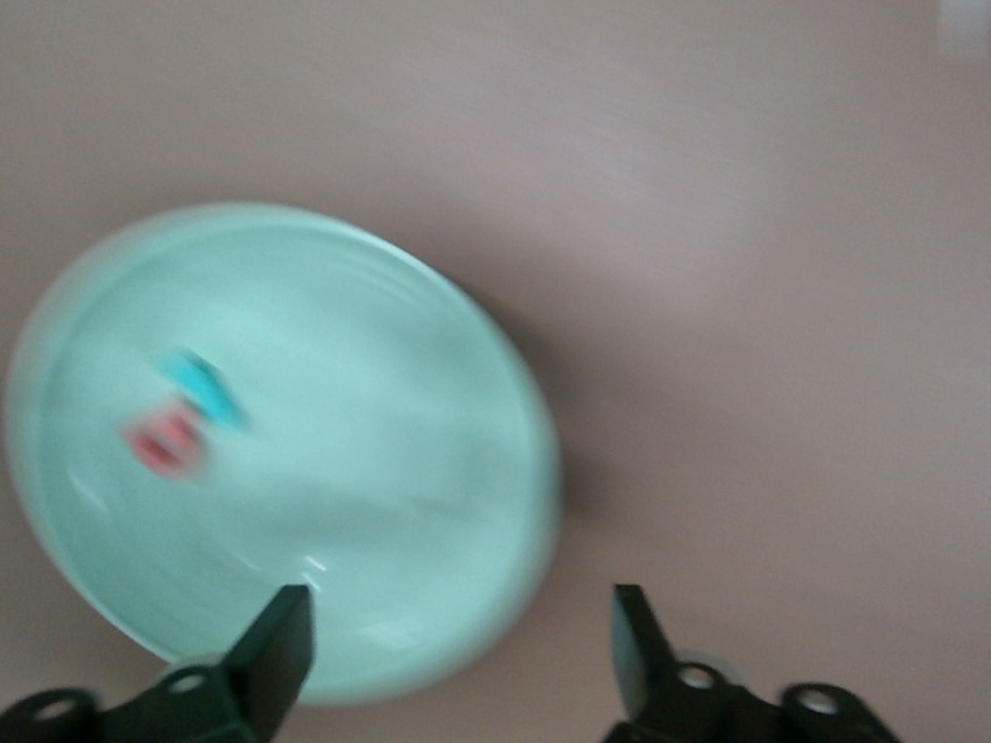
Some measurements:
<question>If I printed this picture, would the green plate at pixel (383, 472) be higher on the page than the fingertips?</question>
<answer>Yes.</answer>
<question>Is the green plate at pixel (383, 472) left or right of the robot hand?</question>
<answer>Confirmed: left.</answer>
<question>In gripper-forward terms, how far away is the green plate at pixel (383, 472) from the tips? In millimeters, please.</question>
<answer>87 mm from the fingertips.</answer>
